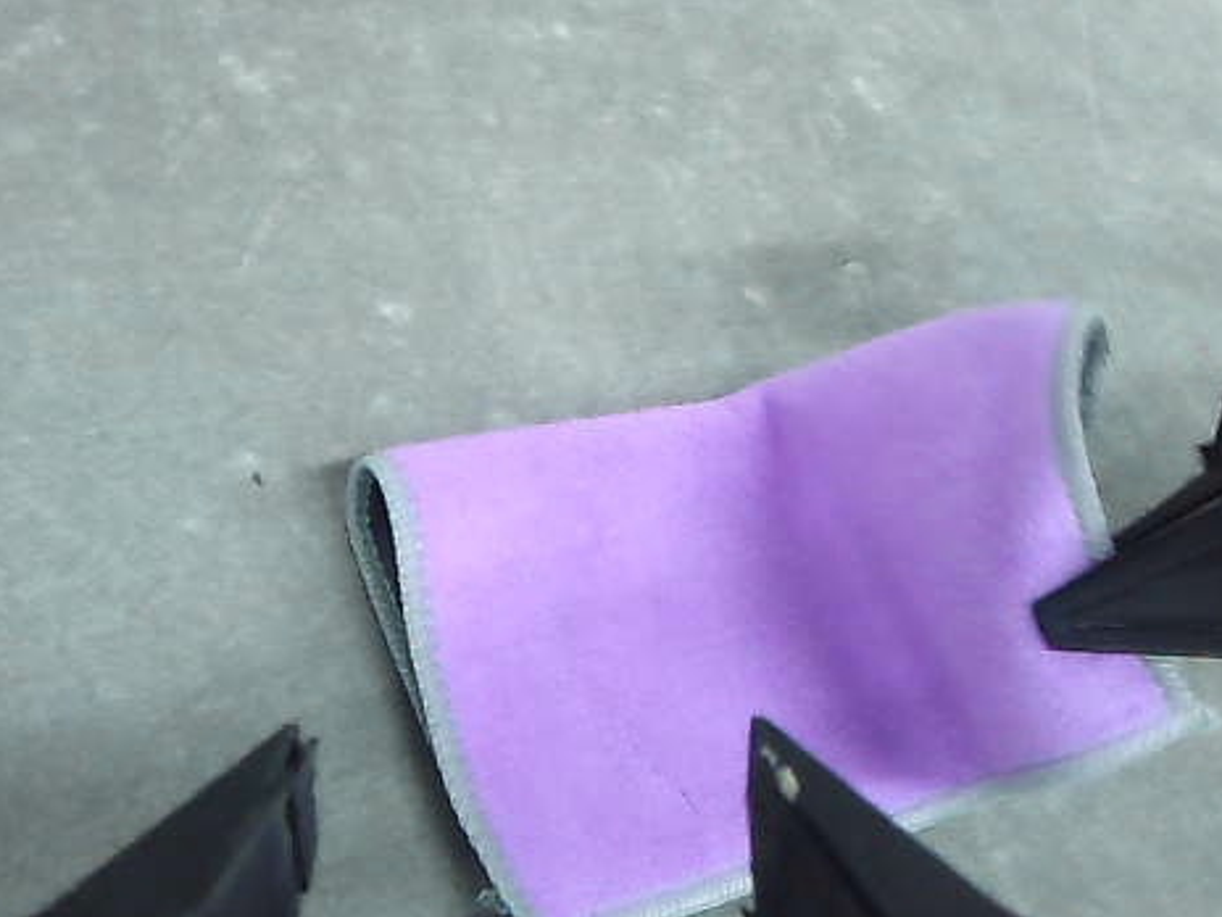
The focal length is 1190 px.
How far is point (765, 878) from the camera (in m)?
0.115
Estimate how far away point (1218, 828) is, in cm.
36.0
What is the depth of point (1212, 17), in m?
0.636
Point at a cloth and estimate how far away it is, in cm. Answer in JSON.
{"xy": [817, 549], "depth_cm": 33.2}
